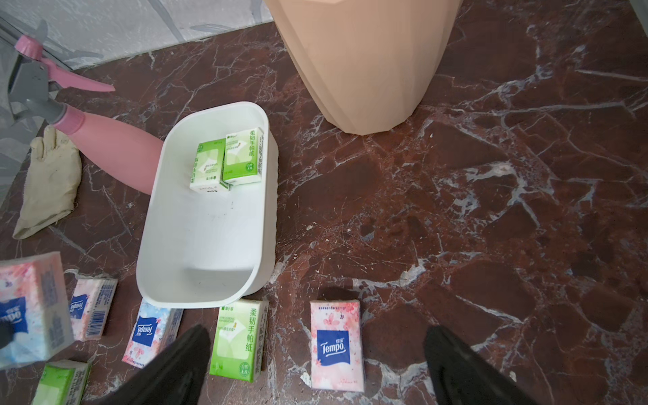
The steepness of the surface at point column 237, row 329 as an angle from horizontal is 1°.
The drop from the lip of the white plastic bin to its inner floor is 6.2 cm.
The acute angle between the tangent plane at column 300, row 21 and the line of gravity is 4°.
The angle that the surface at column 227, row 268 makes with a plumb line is 89°.
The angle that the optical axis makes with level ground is 67°.
